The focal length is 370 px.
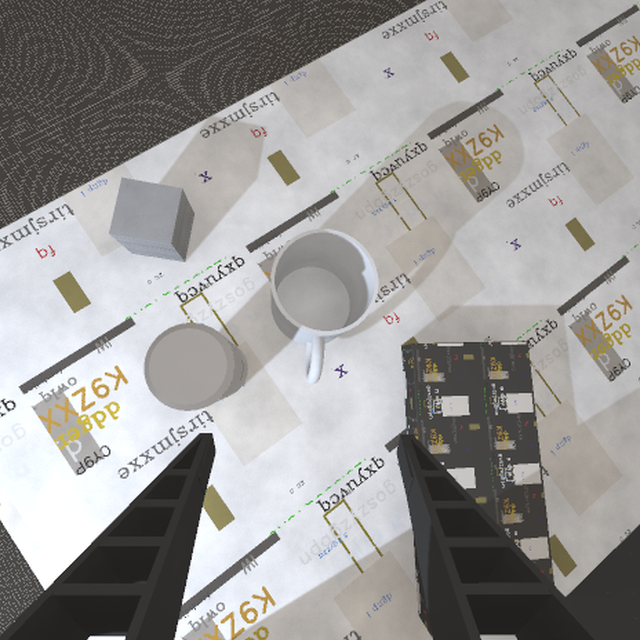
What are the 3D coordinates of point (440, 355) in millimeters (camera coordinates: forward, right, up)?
(346, 114, -33)

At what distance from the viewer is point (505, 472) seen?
0.337 meters

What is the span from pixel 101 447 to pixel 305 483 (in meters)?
0.188

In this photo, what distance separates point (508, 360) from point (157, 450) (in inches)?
13.35

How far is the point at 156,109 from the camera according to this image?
108.7cm

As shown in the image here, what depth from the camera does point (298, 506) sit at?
33.7cm

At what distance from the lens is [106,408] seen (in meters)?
0.329

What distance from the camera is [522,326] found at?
15.50 inches

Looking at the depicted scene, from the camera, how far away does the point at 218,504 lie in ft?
1.079

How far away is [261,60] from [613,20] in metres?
0.980

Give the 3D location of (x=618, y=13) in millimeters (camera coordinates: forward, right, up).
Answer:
(475, 379, 388)

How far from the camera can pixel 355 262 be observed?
1.017ft

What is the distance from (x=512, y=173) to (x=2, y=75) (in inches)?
54.83

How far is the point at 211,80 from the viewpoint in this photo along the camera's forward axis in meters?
1.123
